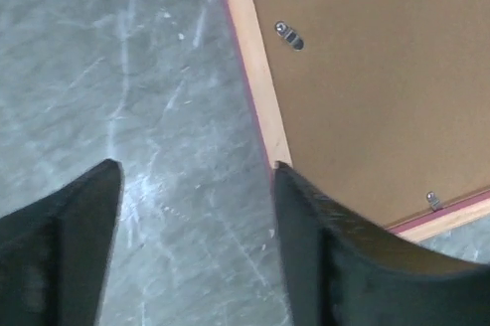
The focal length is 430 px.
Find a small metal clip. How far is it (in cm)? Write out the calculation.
Location: (285, 31)
Edges: (277, 22), (302, 48)
Span in the image = √((302 - 277)² + (48 - 22)²) = 36 px
Physical span ≈ 2.3 cm
Distance from the camera = focal length · physical span / span in the image = 430 · 2.3 / 36 = 27.5 cm
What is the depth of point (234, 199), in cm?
31.3
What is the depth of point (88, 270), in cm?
10.7
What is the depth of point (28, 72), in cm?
25.9
